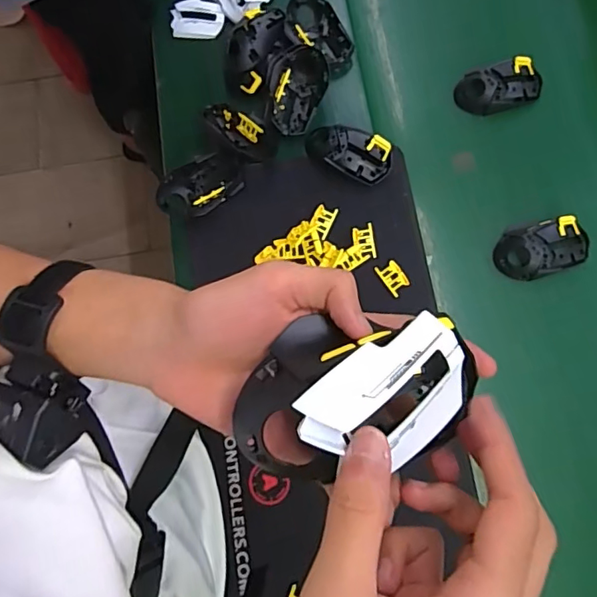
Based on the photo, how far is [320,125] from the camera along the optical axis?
2.321 ft

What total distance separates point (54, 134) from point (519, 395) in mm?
1529

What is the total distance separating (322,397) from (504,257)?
52.5 centimetres

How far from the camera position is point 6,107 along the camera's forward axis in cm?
159.7

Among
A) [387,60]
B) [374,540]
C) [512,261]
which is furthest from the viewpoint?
[387,60]

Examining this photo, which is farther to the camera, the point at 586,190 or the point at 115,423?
the point at 586,190

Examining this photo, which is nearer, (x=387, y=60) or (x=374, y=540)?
(x=374, y=540)

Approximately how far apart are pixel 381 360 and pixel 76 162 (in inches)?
62.53

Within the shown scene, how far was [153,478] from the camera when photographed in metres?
0.389

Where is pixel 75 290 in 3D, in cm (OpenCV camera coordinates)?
(-12.3, -0.6, 29.4)

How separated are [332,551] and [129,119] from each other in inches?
38.90

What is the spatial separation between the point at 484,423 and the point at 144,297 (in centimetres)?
17.9

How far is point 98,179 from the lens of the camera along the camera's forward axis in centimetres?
158.9

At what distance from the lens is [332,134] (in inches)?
26.19

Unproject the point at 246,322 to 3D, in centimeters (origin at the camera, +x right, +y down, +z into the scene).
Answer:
(-2.5, 1.0, 25.5)

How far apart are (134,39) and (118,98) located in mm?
215

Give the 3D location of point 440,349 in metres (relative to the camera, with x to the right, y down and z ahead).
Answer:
(0.065, 0.021, 0.240)

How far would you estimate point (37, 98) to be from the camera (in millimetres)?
1594

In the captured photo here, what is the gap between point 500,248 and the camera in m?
0.674

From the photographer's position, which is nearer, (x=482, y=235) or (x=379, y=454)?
(x=379, y=454)

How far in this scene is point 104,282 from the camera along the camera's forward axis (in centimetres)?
29.6

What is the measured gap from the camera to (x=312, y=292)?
25.0 centimetres

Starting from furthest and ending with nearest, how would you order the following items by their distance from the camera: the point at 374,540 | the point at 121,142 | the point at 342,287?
the point at 121,142
the point at 342,287
the point at 374,540
